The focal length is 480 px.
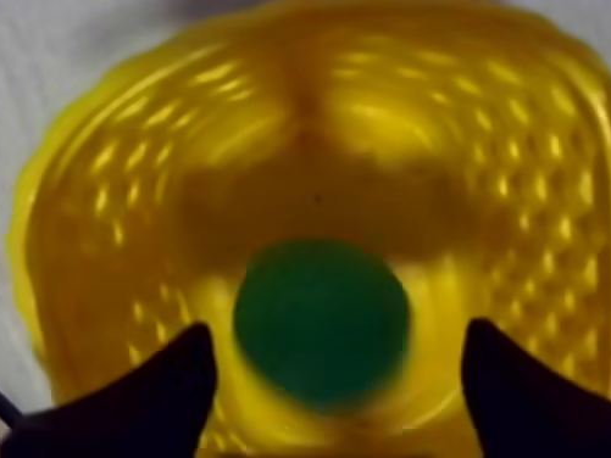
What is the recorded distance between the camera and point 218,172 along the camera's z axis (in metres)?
0.210

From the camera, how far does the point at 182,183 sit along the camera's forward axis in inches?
8.25

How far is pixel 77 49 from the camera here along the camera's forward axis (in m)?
0.199

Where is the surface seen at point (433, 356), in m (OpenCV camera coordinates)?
(0.065, 0.066, 0.231)

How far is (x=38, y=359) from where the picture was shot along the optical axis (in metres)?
0.231

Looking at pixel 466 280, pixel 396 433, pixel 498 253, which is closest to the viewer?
pixel 498 253

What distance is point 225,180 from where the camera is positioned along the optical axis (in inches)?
8.30

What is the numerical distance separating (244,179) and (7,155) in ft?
0.422

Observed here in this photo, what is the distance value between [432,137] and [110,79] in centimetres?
15.1

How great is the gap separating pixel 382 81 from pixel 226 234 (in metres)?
0.097

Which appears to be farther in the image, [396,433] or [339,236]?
[396,433]

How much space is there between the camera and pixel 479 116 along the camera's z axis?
7.09 inches

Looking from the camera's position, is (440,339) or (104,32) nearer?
(104,32)

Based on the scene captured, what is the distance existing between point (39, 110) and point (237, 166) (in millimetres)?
108

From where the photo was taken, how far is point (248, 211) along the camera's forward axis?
214 mm

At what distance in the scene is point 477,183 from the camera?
7.73 inches

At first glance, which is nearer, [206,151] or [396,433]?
[206,151]

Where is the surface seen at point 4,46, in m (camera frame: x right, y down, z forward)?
(-0.159, -0.093, 0.197)

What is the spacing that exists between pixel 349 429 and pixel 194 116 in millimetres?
179

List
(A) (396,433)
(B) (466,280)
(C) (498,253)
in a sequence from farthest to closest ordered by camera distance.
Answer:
(A) (396,433) > (B) (466,280) > (C) (498,253)

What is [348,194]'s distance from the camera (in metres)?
0.214

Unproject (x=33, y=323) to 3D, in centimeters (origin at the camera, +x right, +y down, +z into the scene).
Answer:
(-15.1, 5.1, 22.6)

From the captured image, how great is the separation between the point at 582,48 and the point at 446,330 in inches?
6.48
